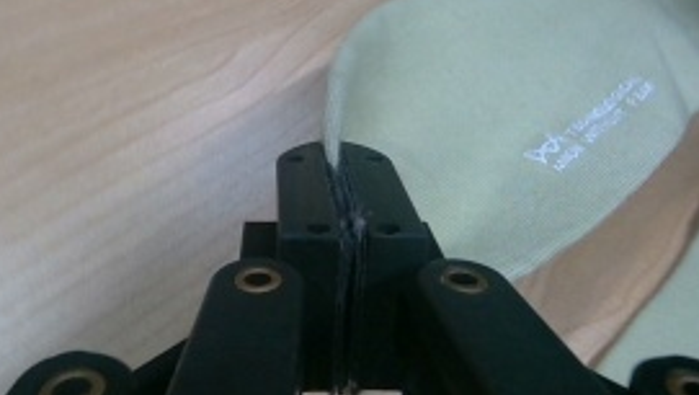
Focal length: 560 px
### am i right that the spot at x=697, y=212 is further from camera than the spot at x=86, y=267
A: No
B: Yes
B

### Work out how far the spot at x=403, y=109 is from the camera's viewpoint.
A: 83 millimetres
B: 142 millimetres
B

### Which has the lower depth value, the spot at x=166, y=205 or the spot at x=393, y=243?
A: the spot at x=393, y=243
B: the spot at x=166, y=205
A

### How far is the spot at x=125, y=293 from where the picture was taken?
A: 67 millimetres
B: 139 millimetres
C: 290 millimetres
B

